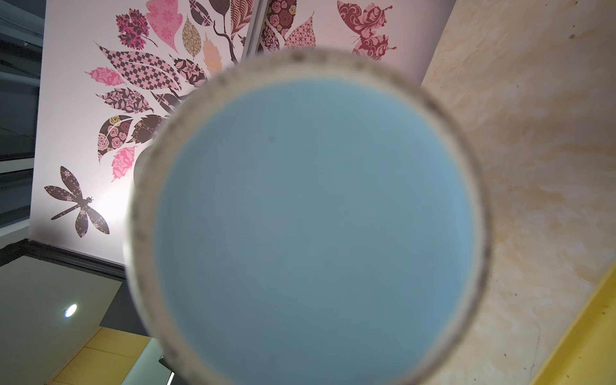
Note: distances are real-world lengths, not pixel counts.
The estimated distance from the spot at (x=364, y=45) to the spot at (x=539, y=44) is 0.371 meters.
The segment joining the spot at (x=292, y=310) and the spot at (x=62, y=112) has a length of 0.842 meters.
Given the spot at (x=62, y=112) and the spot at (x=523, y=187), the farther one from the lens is the spot at (x=62, y=112).
